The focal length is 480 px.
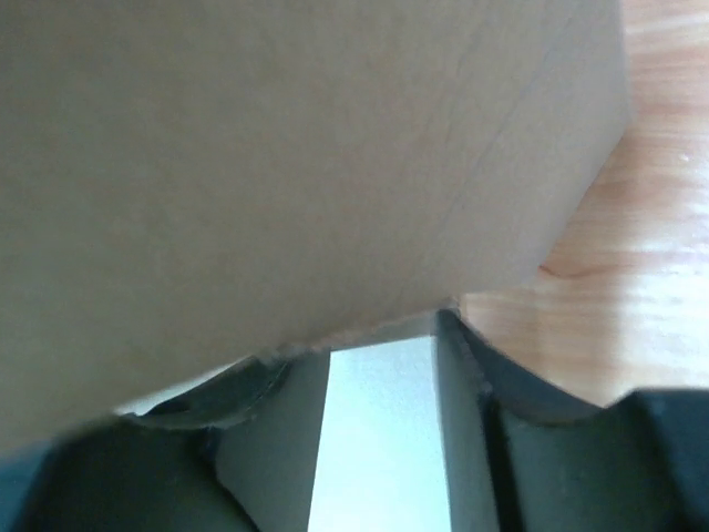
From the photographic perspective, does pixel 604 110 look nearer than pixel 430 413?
Yes

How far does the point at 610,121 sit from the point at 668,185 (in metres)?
0.025

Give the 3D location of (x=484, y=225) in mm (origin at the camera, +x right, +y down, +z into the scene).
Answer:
(35, -11, 126)

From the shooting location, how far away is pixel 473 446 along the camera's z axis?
0.078 m

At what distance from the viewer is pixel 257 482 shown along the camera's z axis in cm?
7.0

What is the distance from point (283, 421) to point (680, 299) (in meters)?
0.123

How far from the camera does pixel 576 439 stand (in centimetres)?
4.2

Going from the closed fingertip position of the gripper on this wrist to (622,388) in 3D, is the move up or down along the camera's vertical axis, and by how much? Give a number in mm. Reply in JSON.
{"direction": "down", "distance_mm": 22}

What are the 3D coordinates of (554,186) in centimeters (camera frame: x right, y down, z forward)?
(5.9, -2.3, 13.6)

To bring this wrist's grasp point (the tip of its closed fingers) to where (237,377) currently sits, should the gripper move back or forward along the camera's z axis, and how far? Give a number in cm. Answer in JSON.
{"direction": "back", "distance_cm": 5.8}

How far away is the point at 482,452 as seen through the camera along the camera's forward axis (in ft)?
0.230

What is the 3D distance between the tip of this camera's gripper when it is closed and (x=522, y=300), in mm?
56

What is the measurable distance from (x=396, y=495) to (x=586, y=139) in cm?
15.5

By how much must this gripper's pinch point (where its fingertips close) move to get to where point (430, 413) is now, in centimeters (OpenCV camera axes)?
(2.7, 4.1, 3.4)

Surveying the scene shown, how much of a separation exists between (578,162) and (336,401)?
13.5 centimetres

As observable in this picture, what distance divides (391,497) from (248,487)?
151mm

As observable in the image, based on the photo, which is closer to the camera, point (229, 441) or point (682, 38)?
point (229, 441)

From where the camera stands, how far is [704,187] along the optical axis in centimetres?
12.9

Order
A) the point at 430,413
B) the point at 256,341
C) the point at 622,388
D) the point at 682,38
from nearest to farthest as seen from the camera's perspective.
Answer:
the point at 256,341 < the point at 682,38 < the point at 622,388 < the point at 430,413

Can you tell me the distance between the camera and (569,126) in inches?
4.99

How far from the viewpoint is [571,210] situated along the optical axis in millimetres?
147

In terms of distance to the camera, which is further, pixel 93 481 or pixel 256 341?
pixel 256 341

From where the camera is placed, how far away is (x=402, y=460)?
0.193 m

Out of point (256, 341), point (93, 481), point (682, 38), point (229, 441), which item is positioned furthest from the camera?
point (682, 38)

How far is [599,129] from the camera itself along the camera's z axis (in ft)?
0.438

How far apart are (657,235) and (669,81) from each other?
4.4 centimetres

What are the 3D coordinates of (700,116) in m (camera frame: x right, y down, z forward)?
(0.098, -0.042, 0.127)
